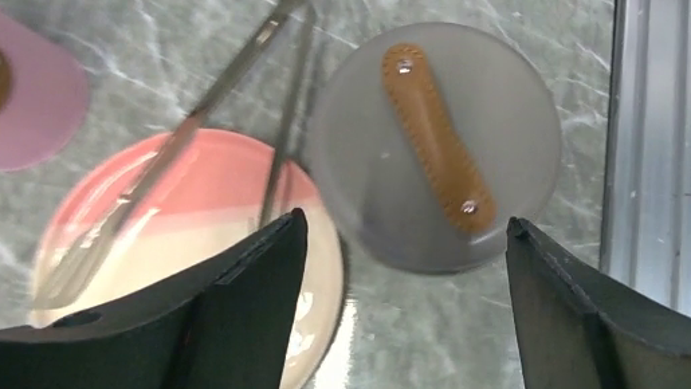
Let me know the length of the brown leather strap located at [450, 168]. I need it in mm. 83 millimetres
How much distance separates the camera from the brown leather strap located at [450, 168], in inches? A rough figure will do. 8 inches
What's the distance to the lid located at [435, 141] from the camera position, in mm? 202 millimetres
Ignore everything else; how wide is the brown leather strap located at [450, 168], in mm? 17 millimetres
